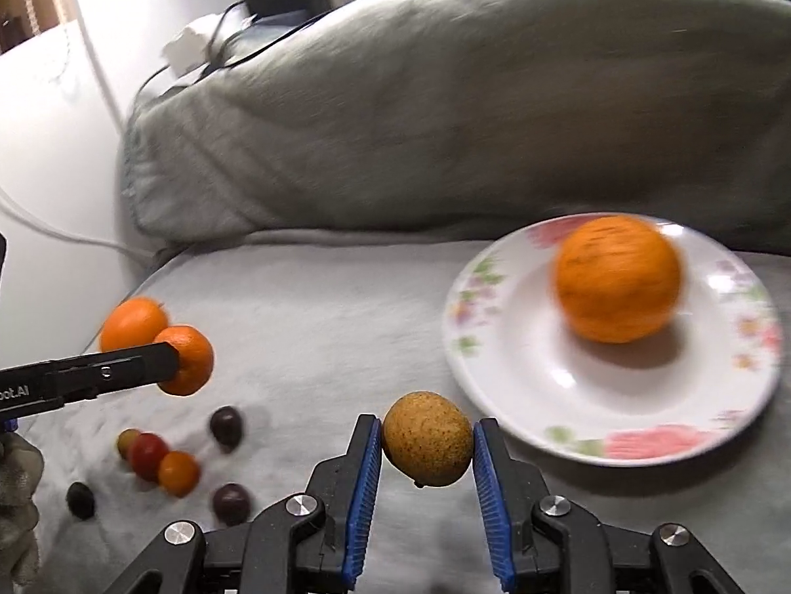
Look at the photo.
Q1. Would the small tan fruit at (x=428, y=447) turn out narrow enough for fingers spreading to 4cm?
[A] No
[B] Yes
A1. B

Q2. Moving the red tomato at (x=147, y=451) toward the floral plate at (x=525, y=398): is that a move to the left or to the right in this view?
[A] right
[B] left
A2. A

Q3. The small orange fruit at (x=178, y=472) needs to end up where the red tomato at (x=147, y=451) is; how far left/right, up/down and forward/back should it go by the camera's axes?
[A] right by 2.8cm; up by 0.7cm; forward by 0.7cm
[B] left by 2.8cm; up by 0.7cm; forward by 0.7cm
A3. B

Q4. right or left: where does the small tan fruit at (x=428, y=447) have to go to get to the red tomato at (x=147, y=451)?
[A] right
[B] left
A4. B

